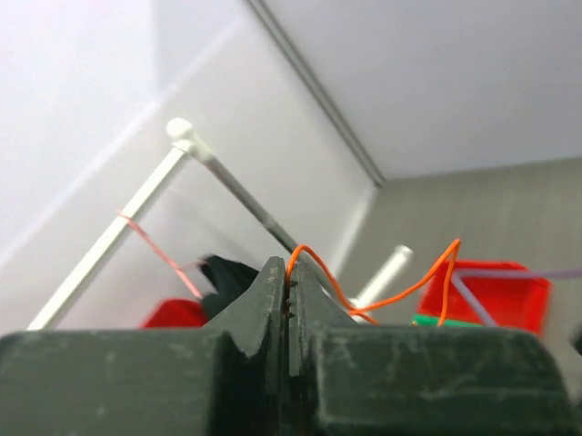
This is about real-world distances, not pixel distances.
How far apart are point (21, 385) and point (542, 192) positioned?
3.058ft

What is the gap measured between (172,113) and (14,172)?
0.289 meters

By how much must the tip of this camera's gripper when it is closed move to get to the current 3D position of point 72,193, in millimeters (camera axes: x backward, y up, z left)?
(-493, 58, 357)

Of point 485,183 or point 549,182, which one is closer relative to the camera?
point 549,182

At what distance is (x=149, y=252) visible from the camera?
27.67 inches

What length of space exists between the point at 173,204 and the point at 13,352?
29.16 inches

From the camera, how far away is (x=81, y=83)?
65.9 cm

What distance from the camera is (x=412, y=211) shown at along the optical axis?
989mm

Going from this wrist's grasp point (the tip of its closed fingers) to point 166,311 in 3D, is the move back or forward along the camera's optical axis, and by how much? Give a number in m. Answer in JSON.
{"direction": "forward", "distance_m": 0.450}

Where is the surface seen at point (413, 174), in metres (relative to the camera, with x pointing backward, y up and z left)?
(-1.084, 0.119, -0.337)

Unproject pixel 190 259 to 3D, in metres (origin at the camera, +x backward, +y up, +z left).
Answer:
(-0.762, -0.080, 0.195)

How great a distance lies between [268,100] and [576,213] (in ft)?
2.194

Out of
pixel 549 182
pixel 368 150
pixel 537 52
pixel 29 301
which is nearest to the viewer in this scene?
pixel 29 301

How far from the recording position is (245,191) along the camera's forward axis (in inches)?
23.66

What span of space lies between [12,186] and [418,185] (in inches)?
34.71

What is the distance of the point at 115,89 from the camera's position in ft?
2.279

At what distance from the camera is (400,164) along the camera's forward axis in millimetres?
1081

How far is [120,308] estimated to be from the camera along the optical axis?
0.665m

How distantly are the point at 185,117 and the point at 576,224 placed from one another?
0.758 meters

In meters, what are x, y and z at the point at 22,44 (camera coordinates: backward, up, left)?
(-0.608, 0.272, 0.419)

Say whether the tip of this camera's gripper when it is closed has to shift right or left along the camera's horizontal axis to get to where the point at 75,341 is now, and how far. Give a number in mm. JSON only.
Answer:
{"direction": "left", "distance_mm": 17}

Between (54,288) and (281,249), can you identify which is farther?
(281,249)

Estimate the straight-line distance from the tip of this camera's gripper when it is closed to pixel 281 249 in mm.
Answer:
766

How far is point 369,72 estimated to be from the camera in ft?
2.981

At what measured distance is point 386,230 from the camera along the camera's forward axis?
3.281 feet

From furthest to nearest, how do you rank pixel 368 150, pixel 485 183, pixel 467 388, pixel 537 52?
pixel 368 150, pixel 485 183, pixel 537 52, pixel 467 388

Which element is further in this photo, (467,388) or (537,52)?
(537,52)
